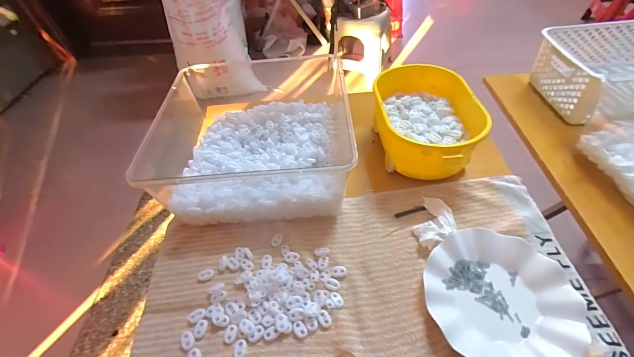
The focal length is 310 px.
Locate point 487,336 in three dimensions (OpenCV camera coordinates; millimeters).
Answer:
(204, 189, 369)

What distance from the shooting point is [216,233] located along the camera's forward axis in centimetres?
48.6

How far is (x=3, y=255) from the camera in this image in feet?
3.29

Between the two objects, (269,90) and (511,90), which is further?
(269,90)

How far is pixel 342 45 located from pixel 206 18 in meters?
0.82

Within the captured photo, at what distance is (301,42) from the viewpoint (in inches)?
75.27

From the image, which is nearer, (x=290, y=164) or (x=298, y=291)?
(x=298, y=291)

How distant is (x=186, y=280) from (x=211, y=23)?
1225mm

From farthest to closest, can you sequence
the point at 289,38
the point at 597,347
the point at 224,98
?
the point at 289,38 → the point at 224,98 → the point at 597,347

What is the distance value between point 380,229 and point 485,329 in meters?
0.18

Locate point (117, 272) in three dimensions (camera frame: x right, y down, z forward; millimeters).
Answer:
(-642, 301, 993)

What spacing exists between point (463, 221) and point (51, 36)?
2.76 meters

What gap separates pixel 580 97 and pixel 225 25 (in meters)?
1.34

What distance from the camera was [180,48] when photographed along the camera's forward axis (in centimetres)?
147.5

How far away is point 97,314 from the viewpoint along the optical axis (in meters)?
0.91

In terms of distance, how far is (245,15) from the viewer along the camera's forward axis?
224.9 cm

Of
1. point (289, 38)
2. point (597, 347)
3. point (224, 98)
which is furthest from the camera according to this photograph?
point (289, 38)

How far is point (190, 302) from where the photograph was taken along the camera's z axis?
428mm

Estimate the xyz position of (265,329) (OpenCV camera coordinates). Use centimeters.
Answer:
(-6.5, 19.1, 39.3)

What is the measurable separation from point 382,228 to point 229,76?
1.30m

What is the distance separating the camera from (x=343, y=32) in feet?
4.99

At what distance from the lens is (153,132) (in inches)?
17.95
